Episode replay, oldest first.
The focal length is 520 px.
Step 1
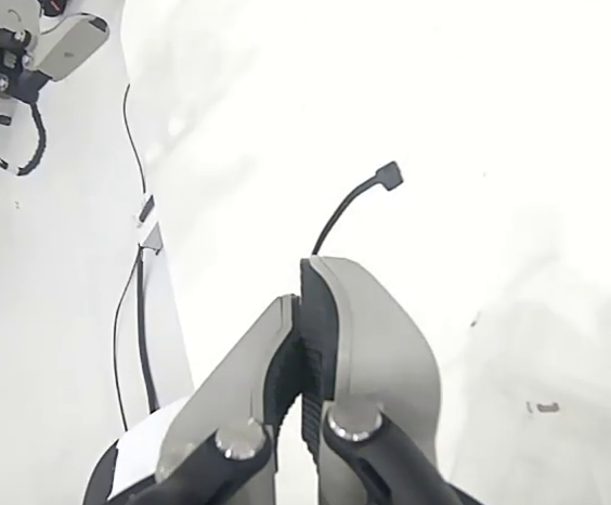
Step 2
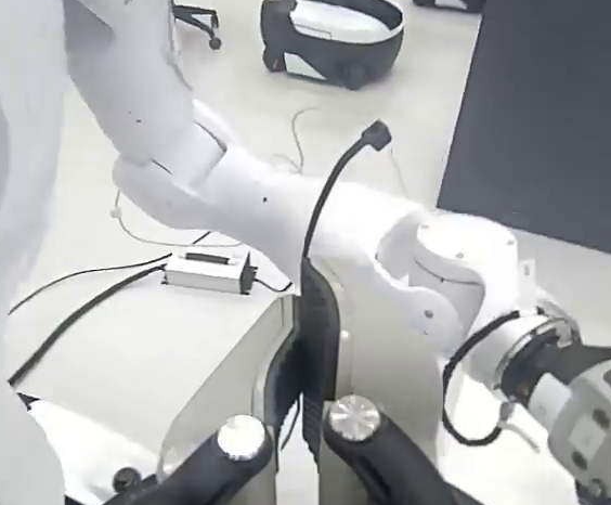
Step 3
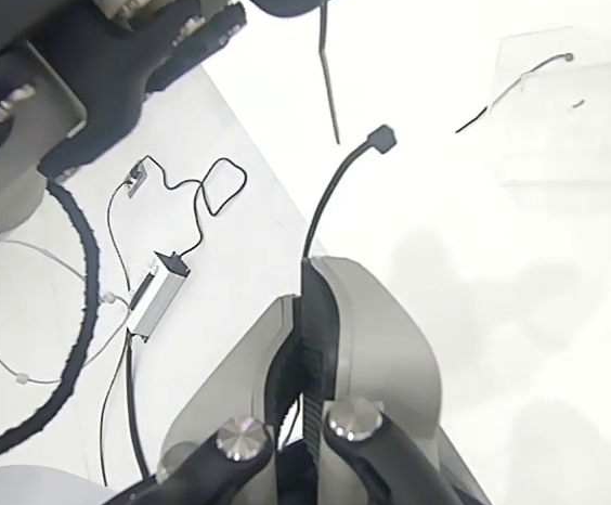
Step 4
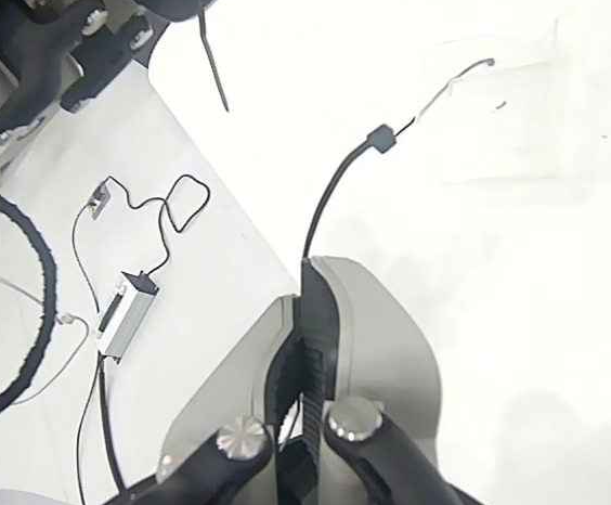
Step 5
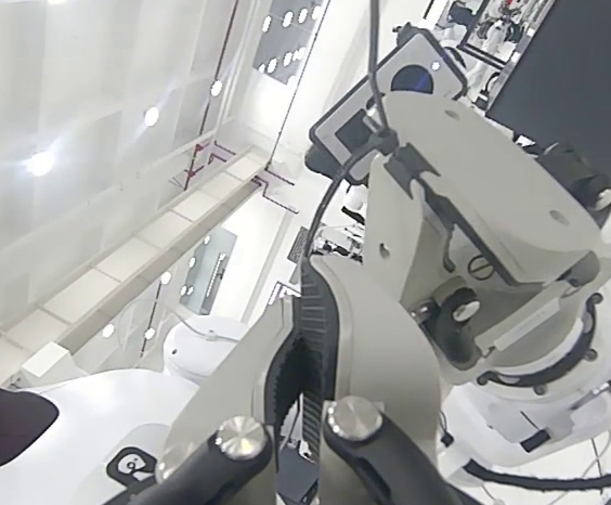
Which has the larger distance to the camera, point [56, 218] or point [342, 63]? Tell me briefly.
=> Farther: point [342, 63]
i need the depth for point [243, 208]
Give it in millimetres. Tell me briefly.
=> Close to 6862 millimetres.
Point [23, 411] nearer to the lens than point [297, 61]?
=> yes
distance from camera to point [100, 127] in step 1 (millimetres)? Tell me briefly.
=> About 1961 millimetres from the camera.
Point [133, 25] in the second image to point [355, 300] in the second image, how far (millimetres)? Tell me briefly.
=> Close to 292 millimetres.
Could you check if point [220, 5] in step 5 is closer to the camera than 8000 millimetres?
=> yes
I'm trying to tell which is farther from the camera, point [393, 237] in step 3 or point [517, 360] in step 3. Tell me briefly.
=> That would be point [393, 237] in step 3.
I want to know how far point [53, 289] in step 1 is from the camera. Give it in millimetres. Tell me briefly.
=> 2023 millimetres, roughly.
